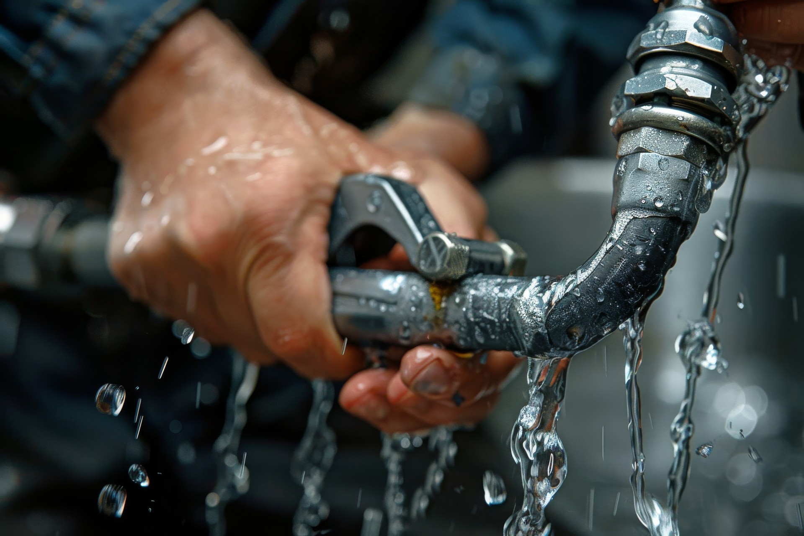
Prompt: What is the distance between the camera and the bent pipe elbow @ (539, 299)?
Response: About 12.5 inches.

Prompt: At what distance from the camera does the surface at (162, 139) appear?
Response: About 17.8 inches.

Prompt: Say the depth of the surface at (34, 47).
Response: About 17.7 inches.

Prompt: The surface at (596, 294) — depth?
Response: About 12.1 inches.

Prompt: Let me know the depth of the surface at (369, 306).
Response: About 14.6 inches.

